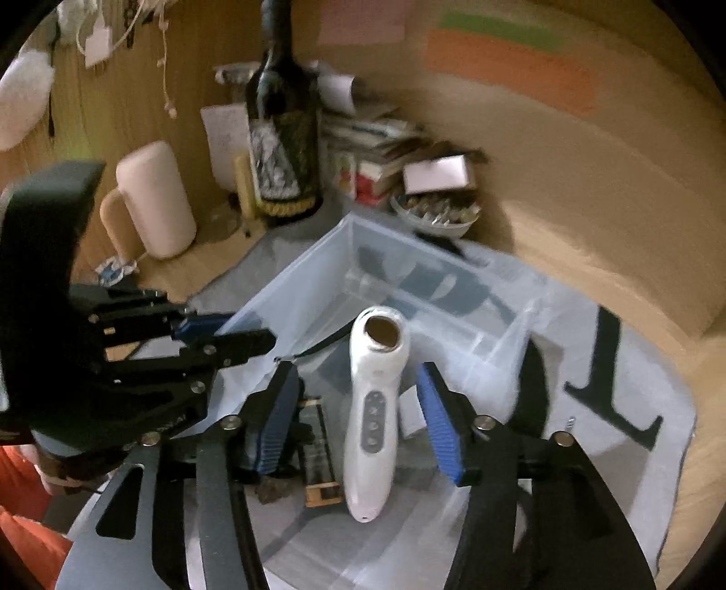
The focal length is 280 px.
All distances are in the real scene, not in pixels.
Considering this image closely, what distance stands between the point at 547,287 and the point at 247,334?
0.317 meters

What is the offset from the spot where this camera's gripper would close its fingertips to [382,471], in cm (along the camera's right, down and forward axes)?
(1.5, 6.8, 1.9)

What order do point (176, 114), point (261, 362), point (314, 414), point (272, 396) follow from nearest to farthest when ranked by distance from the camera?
1. point (272, 396)
2. point (314, 414)
3. point (261, 362)
4. point (176, 114)

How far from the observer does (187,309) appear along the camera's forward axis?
0.146 metres

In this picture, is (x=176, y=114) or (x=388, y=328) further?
(x=176, y=114)

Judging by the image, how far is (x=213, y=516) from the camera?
1.64 inches

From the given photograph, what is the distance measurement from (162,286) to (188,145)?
0.670ft

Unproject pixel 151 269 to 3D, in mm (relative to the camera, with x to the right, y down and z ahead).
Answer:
(-283, -43, 309)

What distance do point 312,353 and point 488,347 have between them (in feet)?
0.483

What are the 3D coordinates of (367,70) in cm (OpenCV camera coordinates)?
(1.5, -32.1, 29.3)

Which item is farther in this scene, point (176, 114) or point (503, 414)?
point (176, 114)

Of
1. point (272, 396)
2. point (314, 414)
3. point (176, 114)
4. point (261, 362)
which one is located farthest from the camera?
point (176, 114)

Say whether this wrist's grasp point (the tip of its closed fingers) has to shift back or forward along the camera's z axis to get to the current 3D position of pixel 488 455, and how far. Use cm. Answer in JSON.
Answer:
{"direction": "back", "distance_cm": 6.8}

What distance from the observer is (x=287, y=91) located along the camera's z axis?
0.200 m

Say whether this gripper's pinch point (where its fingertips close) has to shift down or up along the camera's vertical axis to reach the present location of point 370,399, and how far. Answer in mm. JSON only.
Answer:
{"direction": "down", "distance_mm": 29}

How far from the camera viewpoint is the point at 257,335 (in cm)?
15.5

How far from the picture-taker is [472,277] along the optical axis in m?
0.191

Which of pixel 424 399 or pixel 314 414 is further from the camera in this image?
pixel 314 414

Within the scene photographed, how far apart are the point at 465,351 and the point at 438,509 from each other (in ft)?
0.437

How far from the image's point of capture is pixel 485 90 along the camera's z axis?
0.230 meters

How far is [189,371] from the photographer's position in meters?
0.110

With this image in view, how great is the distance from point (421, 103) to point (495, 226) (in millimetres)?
193

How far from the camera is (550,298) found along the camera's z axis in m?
0.265

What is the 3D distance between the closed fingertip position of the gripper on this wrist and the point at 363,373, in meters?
0.056

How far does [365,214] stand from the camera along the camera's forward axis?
0.310 metres

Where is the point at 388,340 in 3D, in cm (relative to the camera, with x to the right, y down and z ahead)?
(2.2, 2.8, 19.1)

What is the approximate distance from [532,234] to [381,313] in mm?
254
